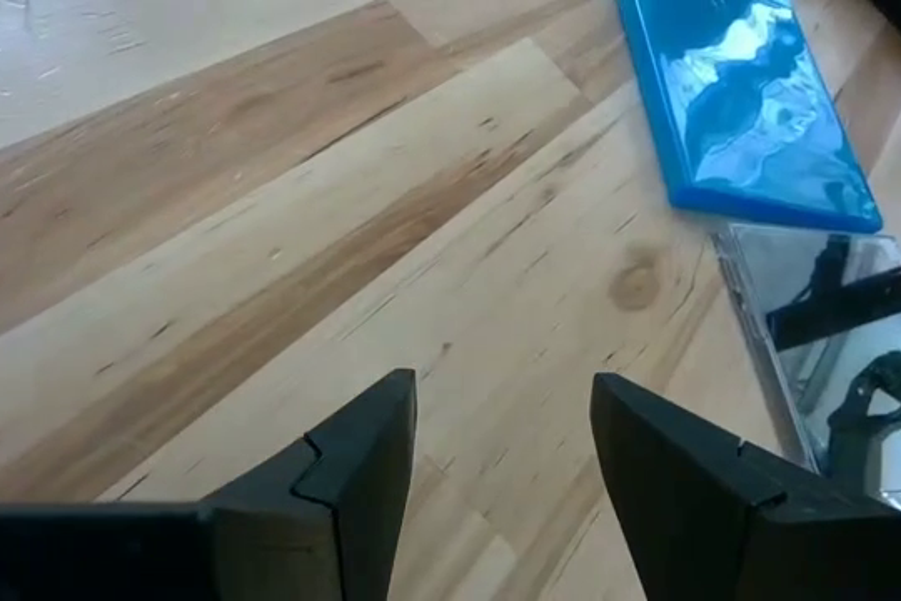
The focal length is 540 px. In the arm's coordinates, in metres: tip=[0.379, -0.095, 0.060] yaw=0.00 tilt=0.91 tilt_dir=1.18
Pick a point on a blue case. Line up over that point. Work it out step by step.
Blue case: pixel (758, 161)
Going straight down, the gripper lands at: (412, 451)
Error right in the image ≈ 0.165 m
Error up in the image ≈ 0.151 m
Image right, in the arm's axes = (cos(yaw), sin(yaw)) = (cos(0.00), sin(0.00)) = (1.000, 0.000)
Image up, in the arm's axes = (-sin(yaw), cos(yaw)) = (0.000, 1.000)
Move = error right · image right + error up · image up = 0.165 · (1.000, 0.000) + 0.151 · (0.000, 1.000) = (0.165, 0.151) m
Target = tip + move = (0.379, -0.095) + (0.165, 0.151) = (0.544, 0.056) m
Distance to move = √(0.165² + 0.151²) = 0.224 m
Already lined up (within 0.02 m)? 0.224 ≥ 0.02, so no
